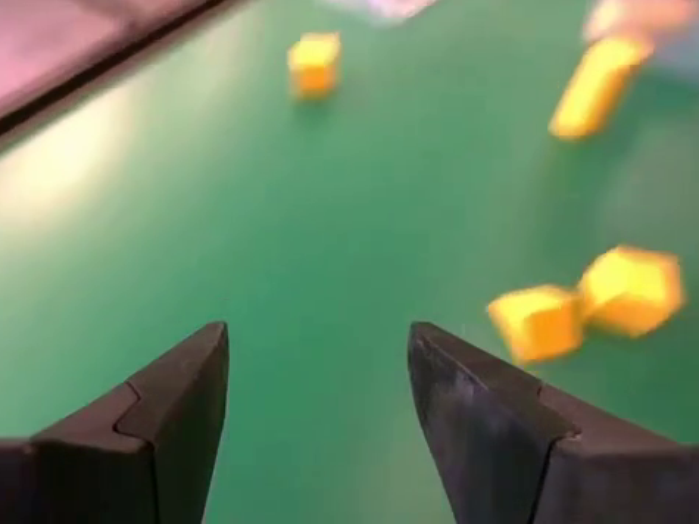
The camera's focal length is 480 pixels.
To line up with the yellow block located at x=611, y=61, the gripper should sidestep right.
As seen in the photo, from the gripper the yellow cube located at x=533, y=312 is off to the right.
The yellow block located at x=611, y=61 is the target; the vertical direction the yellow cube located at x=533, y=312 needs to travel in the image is up.
